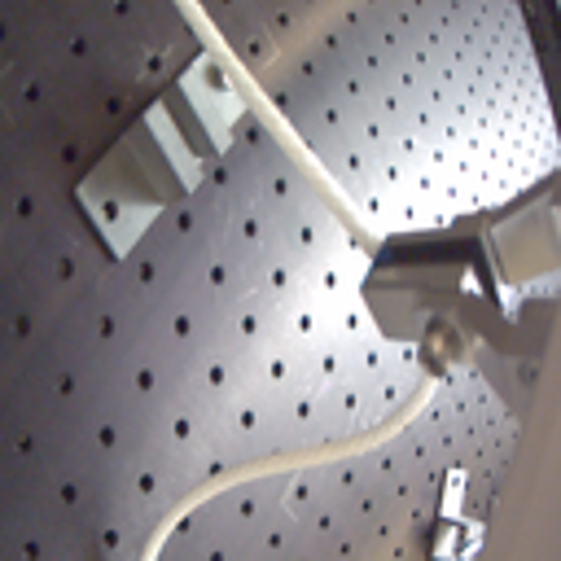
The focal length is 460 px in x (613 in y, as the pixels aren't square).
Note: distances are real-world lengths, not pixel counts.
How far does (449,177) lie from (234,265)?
189 millimetres

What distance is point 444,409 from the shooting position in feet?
1.05

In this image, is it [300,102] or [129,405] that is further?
[300,102]

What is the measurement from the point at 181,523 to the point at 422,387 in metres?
0.12

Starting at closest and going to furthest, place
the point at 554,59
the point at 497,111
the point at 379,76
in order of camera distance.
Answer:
the point at 379,76 → the point at 497,111 → the point at 554,59

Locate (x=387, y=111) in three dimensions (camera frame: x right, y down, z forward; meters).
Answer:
(0.066, -0.083, 0.282)

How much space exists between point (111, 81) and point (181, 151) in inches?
1.73

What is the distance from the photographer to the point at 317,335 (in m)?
0.25

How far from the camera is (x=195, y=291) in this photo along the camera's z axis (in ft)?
0.67

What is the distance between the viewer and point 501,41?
39.0 centimetres

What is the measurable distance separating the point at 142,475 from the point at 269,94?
0.15 metres

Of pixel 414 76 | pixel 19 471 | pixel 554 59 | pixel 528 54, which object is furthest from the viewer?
pixel 554 59

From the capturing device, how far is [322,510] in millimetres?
248

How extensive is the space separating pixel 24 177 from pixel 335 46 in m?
0.18

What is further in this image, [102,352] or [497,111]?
[497,111]

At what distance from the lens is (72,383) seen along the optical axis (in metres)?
0.17

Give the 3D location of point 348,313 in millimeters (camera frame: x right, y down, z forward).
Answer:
(36, 12, 260)

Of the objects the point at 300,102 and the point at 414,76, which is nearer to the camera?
the point at 300,102

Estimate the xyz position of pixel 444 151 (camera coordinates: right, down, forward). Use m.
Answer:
(0.118, -0.074, 0.320)

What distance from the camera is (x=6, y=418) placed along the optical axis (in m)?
0.15

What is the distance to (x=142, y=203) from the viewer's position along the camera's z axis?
184 mm

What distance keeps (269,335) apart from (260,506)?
0.216ft

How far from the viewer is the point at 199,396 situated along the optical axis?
0.669 feet
